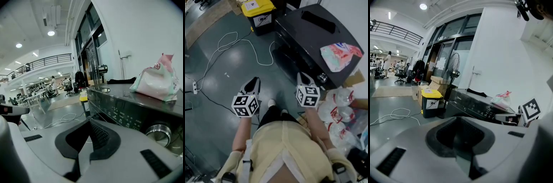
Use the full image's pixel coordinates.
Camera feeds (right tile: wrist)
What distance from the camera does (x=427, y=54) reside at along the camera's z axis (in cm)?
274.9

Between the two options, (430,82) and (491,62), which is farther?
(430,82)

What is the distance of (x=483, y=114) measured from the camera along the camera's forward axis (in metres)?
0.355

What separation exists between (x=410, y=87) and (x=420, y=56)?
7.584 feet

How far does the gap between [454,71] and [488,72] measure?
692 mm

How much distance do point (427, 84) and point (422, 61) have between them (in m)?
1.836

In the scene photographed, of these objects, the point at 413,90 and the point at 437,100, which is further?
the point at 413,90

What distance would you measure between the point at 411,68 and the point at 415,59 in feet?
3.501

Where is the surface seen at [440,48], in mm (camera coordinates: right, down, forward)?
(-943, -2048, 2041)

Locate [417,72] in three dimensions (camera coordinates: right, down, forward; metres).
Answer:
(-2.361, -1.012, 2.269)

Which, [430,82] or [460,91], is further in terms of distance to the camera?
[430,82]

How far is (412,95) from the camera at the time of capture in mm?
1429

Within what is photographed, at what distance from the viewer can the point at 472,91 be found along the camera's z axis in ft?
2.190

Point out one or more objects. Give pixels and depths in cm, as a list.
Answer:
- machine (473, 103): 39.1 cm

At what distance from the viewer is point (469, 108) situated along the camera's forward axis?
404 mm

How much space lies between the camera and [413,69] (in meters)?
2.114

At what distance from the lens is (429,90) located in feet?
3.306

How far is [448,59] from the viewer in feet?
6.061
